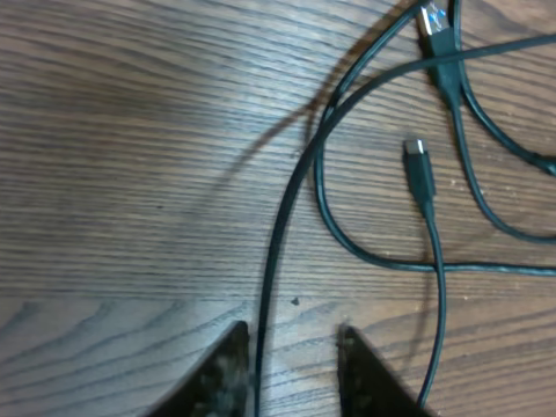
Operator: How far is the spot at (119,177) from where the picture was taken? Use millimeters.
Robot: Roughly 162 millimeters
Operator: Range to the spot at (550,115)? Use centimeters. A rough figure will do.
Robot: Roughly 20 centimeters
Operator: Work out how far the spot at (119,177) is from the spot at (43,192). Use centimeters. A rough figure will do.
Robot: Roughly 3 centimeters
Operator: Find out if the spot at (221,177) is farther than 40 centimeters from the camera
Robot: No
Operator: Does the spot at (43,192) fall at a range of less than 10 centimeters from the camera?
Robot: No
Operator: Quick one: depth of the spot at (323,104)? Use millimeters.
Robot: Roughly 171 millimeters
